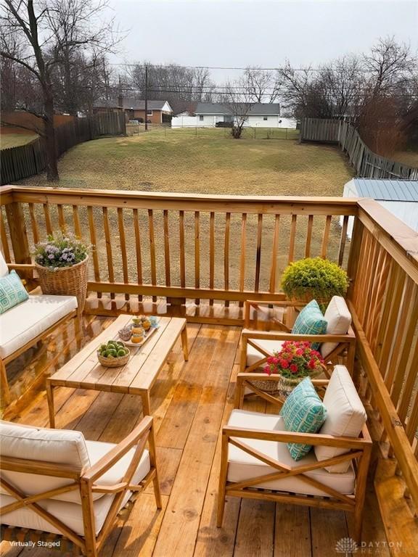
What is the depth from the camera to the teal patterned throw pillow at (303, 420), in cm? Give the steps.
Edge pixels: (307, 377), (294, 460)
Real size across the view ≈ 33.6 cm
Size in the image = √((307 - 294)² + (460 - 377)²) = 84 px
Focal length ≈ 410 px
Distance = focal length × real size / size in the image = 410 × 33.6 / 84 = 164.0 cm
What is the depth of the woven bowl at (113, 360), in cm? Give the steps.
Edge pixels: (98, 360), (129, 358)
Real size across the view ≈ 17.6 cm
Size in the image = √((129 - 98)² + (360 - 358)²) = 31 px
Distance = focal length × real size / size in the image = 410 × 17.6 / 31 = 232.8 cm
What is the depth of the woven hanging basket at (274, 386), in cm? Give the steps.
Edge pixels: (246, 388), (325, 377)
Real size across the view ≈ 41.0 cm
Size in the image = √((325 - 246)² + (388 - 377)²) = 80 px
Distance = focal length × real size / size in the image = 410 × 41.0 / 80 = 210.1 cm
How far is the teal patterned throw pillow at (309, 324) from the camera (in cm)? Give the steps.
Edge pixels: (315, 300), (292, 333)
Real size across the view ≈ 23.4 cm
Size in the image = √((315 - 292)² + (333 - 300)²) = 40 px
Distance = focal length × real size / size in the image = 410 × 23.4 / 40 = 239.8 cm
